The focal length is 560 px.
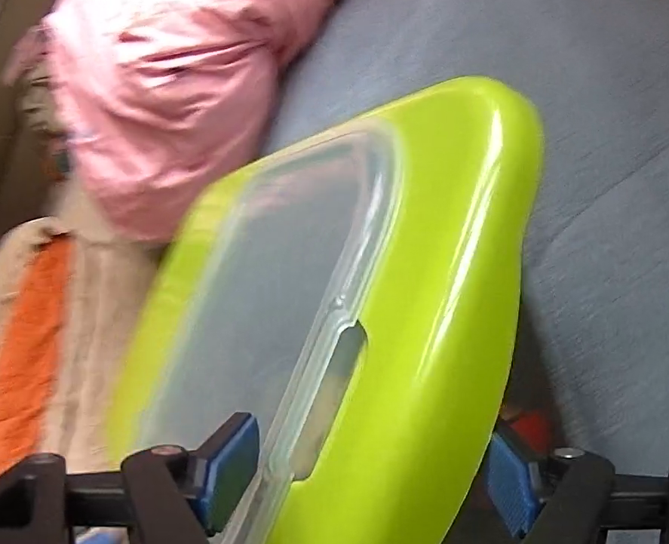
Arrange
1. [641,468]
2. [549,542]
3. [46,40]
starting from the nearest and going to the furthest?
[549,542]
[641,468]
[46,40]

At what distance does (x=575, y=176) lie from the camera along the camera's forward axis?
305mm

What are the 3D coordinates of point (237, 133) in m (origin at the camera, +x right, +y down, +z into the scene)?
(-0.128, -0.180, 0.715)

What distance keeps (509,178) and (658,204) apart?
0.181 m

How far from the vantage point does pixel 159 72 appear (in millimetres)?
615

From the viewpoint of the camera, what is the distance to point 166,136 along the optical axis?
68.0cm

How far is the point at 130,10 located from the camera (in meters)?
0.617

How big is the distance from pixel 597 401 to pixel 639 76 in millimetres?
191

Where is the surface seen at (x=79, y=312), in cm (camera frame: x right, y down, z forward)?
(-47.8, 7.2, 97.7)

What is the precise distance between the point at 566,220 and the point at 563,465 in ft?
0.783

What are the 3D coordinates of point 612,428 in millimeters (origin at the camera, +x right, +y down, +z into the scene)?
(131, 74, 235)

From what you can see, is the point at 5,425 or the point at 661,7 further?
the point at 5,425

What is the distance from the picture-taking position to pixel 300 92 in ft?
2.382

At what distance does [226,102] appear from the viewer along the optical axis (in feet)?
2.181

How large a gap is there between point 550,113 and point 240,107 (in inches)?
17.70

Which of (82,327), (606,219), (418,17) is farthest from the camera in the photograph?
(82,327)

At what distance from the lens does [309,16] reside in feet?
2.348

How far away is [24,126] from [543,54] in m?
2.239

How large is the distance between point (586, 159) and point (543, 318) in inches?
3.83

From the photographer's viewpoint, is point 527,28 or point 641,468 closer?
point 641,468

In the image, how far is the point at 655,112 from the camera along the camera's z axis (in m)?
0.268

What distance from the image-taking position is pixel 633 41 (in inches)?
11.64

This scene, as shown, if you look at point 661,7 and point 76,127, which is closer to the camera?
point 661,7
